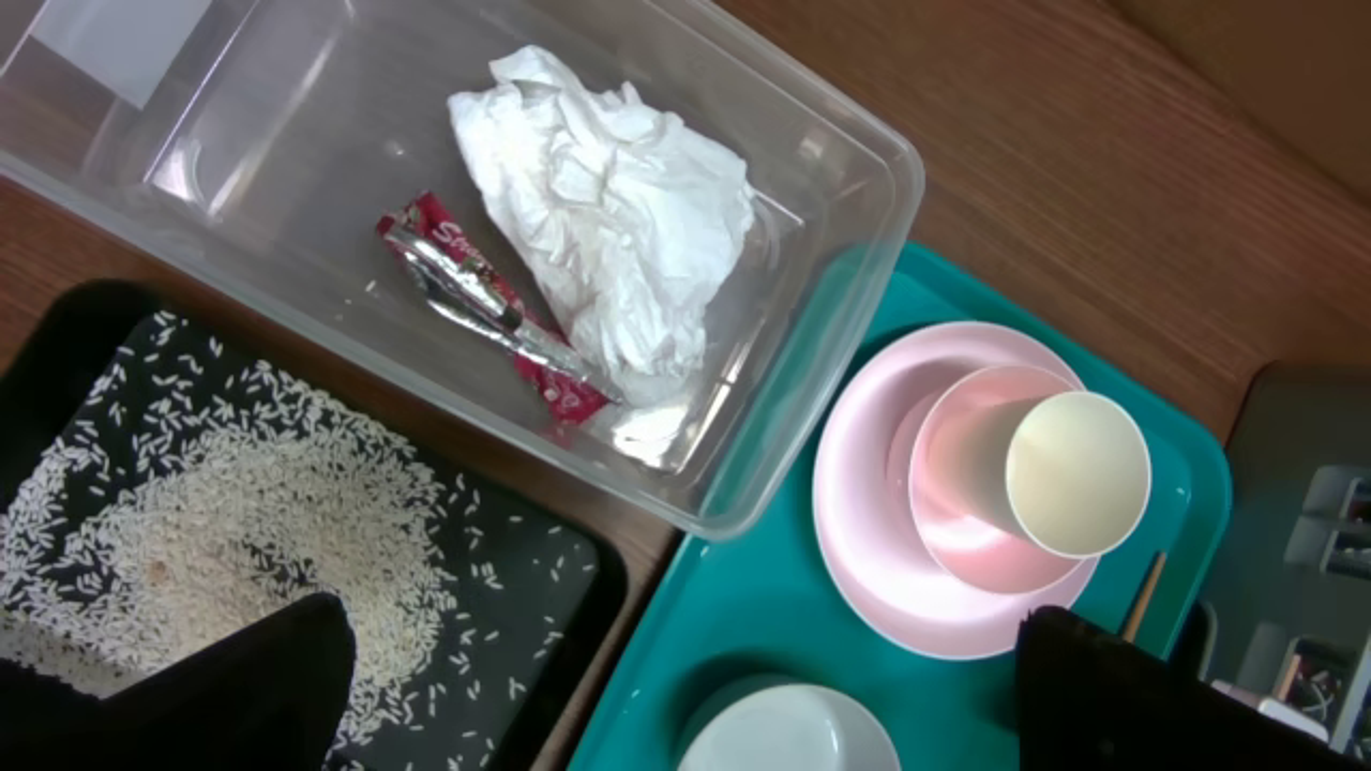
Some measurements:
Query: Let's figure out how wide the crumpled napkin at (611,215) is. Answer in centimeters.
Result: 14 centimeters.
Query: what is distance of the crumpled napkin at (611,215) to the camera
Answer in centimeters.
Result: 32 centimeters.
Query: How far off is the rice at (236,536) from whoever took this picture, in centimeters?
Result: 33 centimeters.
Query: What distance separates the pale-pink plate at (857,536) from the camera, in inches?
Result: 15 inches.
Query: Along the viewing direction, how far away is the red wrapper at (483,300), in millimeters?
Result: 302 millimeters.
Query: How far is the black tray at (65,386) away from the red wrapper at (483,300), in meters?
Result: 0.20 meters.
